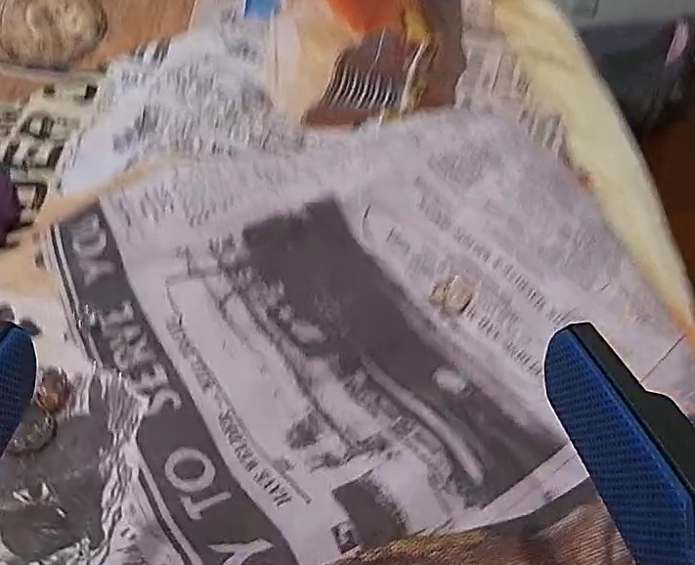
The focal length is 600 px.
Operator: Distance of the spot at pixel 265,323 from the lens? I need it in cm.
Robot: Approximately 24.8 cm.
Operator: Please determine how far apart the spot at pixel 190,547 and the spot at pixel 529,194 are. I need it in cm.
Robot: Straight line: 26.2 cm.
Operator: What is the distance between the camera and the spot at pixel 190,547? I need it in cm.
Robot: Estimated at 15.5 cm.
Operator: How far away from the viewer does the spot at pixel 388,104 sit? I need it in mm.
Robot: 469 mm.
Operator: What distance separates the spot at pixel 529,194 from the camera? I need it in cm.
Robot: Approximately 33.4 cm.
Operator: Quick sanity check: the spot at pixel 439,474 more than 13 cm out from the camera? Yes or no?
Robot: Yes.
